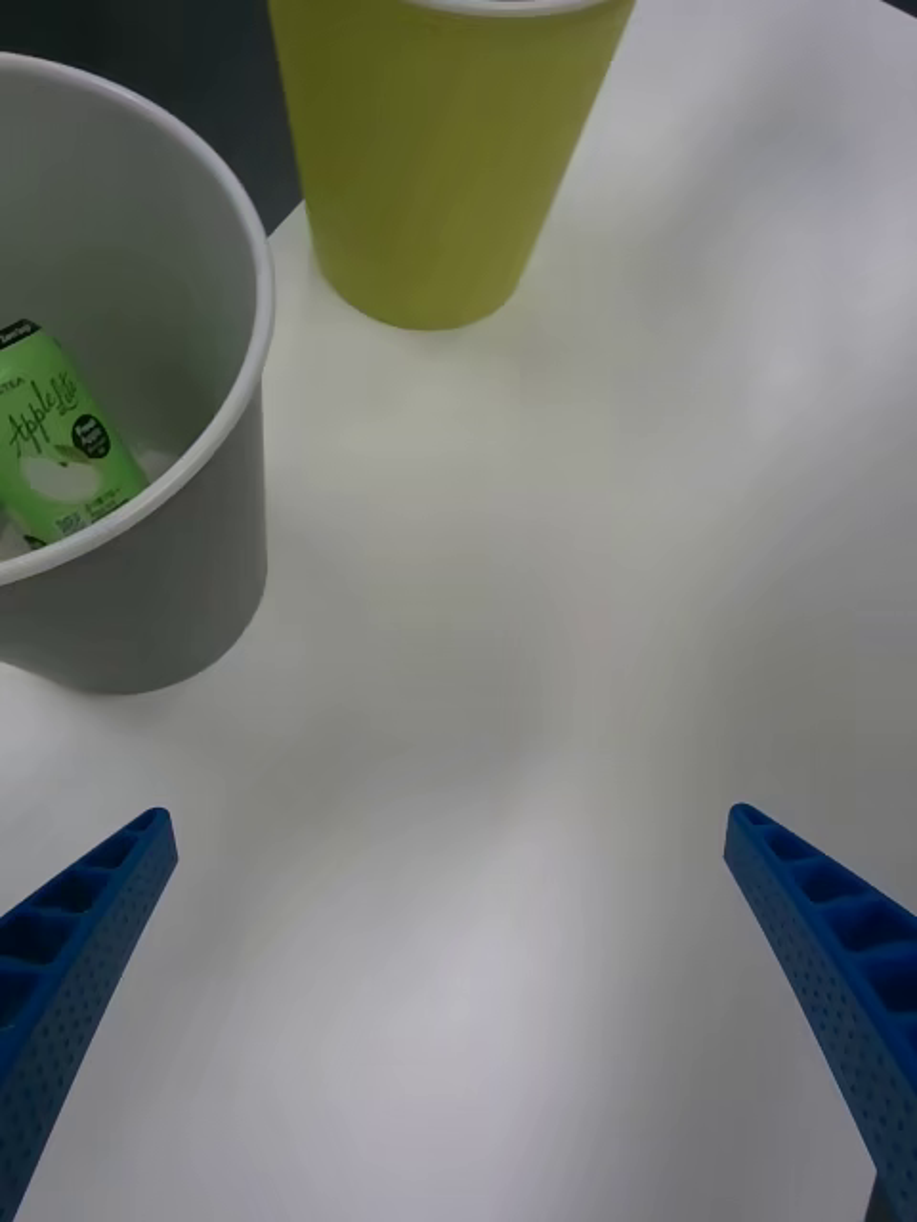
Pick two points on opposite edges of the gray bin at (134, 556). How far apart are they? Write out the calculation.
Real size ≈ 27.1 cm
Edge pixels: (137, 96), (137, 692)
Apparent size = 692 - 96 = 596 px
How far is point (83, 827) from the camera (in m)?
0.398
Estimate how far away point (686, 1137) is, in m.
0.381
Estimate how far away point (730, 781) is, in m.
0.446
